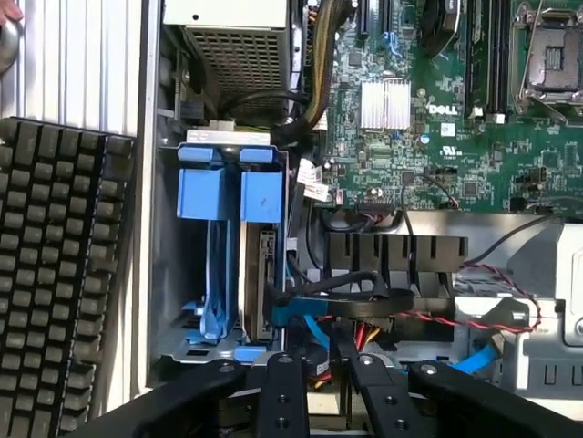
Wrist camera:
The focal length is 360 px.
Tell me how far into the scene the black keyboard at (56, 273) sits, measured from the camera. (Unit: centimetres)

Approximately 31.9 cm.

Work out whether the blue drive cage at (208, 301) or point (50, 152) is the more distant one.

Point (50, 152) is further away.

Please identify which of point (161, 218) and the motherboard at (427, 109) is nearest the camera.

point (161, 218)

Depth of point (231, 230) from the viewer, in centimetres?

Estimated at 23.4 cm.

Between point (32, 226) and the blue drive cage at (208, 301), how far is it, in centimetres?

Just about 21.7 cm.

